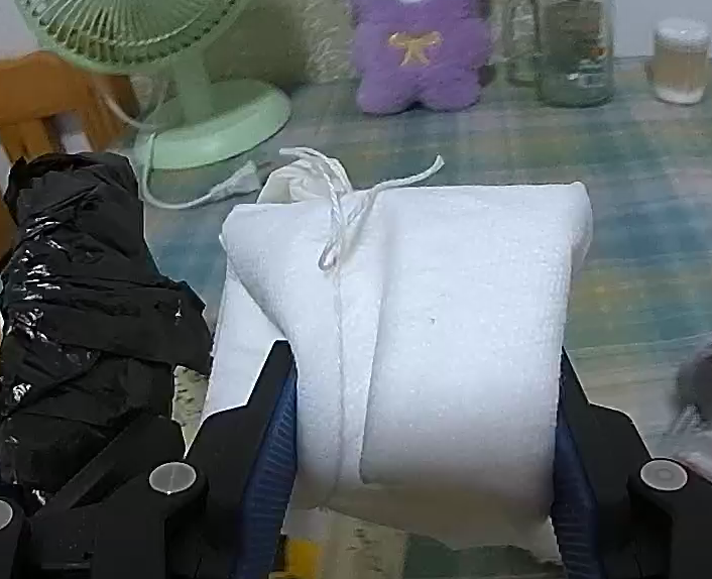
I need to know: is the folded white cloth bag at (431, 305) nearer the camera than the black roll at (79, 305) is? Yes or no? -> Yes.
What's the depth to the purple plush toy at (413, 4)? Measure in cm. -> 52 cm.
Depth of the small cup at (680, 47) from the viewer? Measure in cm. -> 48 cm.
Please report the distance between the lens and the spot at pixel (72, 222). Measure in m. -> 0.13 m.
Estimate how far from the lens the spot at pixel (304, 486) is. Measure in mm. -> 109 mm.
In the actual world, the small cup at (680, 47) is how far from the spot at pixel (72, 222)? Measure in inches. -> 21 in.
